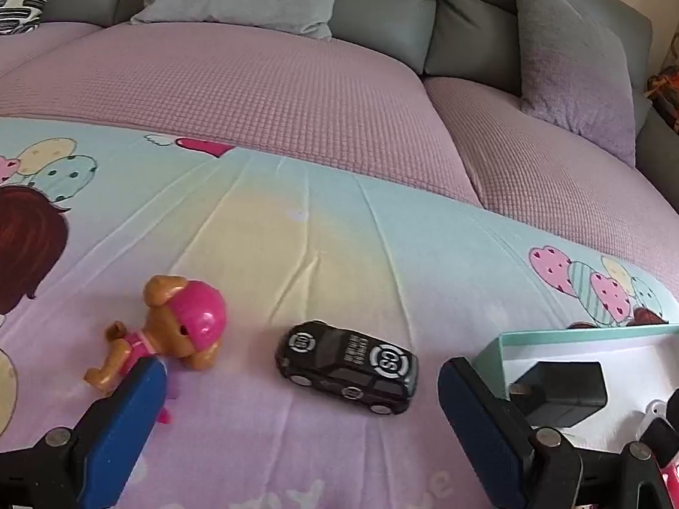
What does the toy car at (x=362, y=369) measure lengthwise?
(A) 12.3 centimeters
(B) 7.0 centimeters
(C) 37.7 centimeters
(D) 21.5 centimeters
Answer: B
